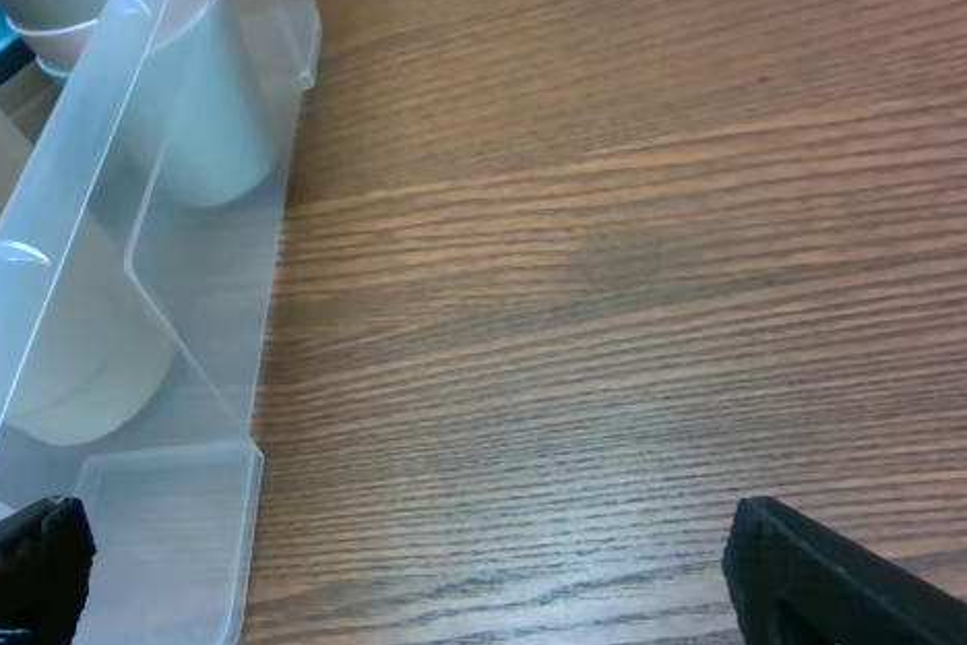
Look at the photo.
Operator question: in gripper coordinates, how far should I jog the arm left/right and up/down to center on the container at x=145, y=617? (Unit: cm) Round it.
7 centimetres left, 9 centimetres down

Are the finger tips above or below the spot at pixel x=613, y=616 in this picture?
above

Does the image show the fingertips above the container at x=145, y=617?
yes

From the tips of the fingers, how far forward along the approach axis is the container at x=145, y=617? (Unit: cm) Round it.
6 centimetres

